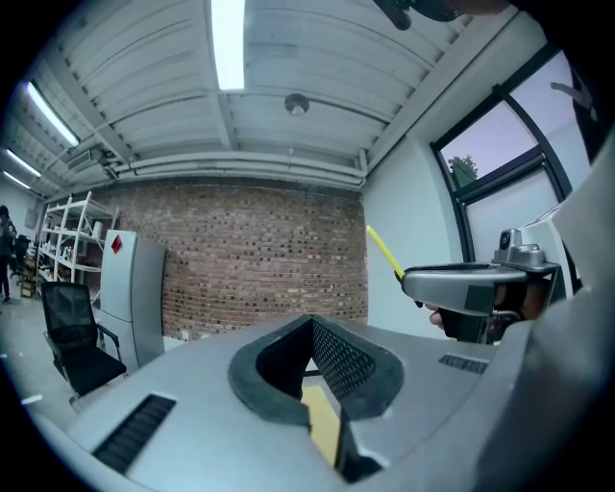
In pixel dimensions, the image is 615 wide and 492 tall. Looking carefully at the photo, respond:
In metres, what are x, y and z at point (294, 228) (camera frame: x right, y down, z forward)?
(-0.192, -0.193, 1.751)

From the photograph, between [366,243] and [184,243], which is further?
[366,243]

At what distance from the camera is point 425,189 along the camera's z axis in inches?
40.54

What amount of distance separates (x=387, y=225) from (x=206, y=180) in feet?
7.75

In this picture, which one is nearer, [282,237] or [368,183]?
[282,237]

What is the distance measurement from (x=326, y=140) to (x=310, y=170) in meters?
0.45

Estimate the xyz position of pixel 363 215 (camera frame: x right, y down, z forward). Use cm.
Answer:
(77.7, -41.4, 202.4)

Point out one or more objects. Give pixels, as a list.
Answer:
- knife (384, 251)

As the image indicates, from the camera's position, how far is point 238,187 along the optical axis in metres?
1.69

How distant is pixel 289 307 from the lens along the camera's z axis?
155.4 centimetres

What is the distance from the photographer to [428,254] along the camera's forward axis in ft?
3.30

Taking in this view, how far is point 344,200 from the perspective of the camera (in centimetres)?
199.9

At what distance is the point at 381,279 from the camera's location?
1.57m

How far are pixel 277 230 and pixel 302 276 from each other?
0.62 meters

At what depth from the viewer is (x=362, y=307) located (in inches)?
68.56

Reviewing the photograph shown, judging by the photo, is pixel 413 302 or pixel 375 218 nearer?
pixel 413 302

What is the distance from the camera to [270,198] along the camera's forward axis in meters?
1.76

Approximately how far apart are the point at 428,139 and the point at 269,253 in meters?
2.15
